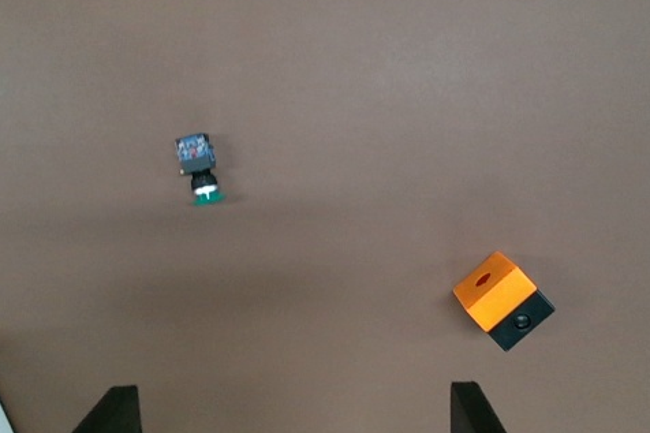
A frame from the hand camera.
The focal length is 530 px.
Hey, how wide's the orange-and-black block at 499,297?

8.9 cm

